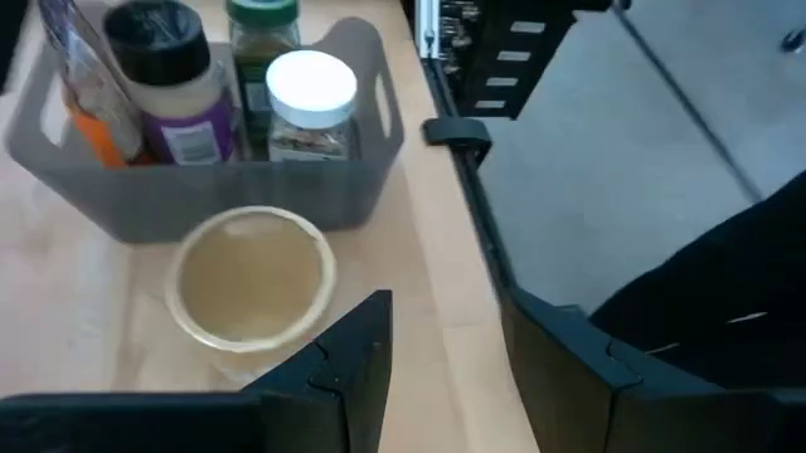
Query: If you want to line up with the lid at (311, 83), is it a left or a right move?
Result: I'm going with left.
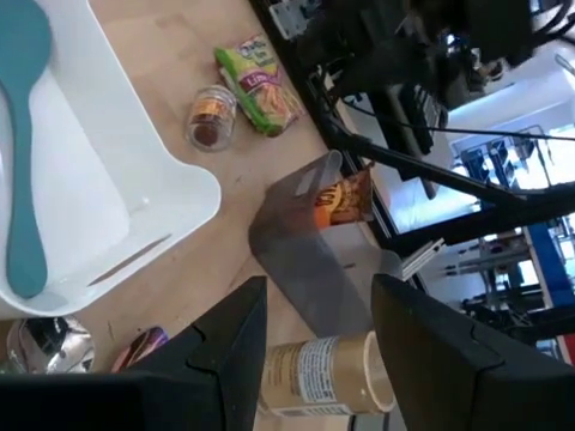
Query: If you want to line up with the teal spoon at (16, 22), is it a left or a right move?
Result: I'm going with left.
